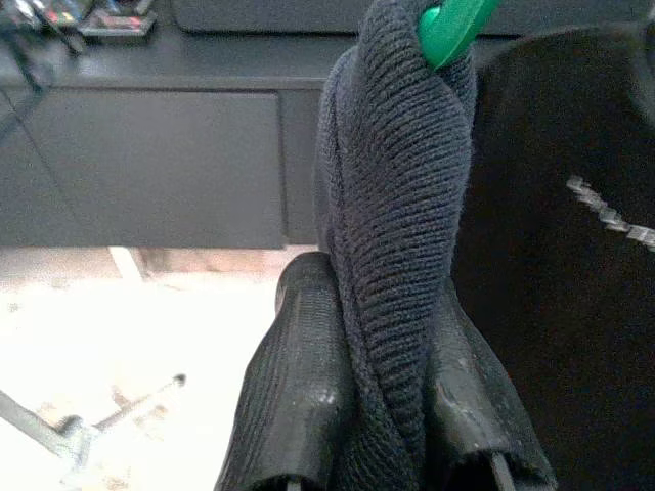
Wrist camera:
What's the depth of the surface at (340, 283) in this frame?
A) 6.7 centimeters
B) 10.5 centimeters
A)
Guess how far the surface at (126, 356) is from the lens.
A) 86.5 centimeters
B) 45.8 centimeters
A)
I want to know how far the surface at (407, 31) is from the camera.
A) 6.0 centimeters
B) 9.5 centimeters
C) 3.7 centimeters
A)
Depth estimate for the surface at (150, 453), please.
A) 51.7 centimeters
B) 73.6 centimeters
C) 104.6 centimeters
B)
